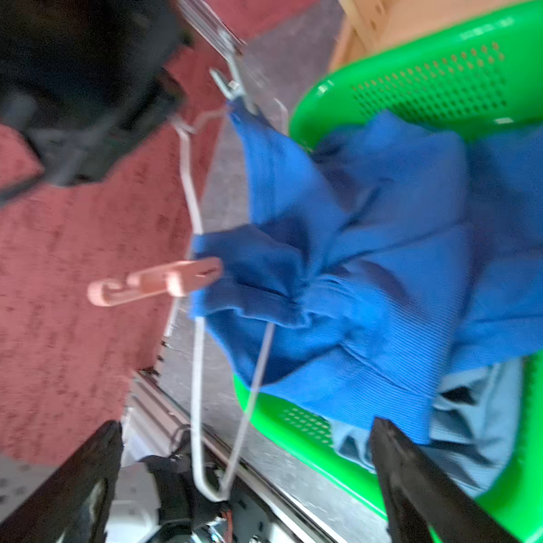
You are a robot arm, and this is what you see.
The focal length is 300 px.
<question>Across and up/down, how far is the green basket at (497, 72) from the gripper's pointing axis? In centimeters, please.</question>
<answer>22.5 to the right, 11.1 up</answer>
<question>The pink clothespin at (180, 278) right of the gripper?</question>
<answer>No.</answer>
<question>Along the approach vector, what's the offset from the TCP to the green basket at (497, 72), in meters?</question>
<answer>0.254</answer>
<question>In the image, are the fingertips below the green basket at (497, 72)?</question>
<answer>Yes.</answer>
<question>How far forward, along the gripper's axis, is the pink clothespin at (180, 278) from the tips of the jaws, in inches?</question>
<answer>3.2</answer>
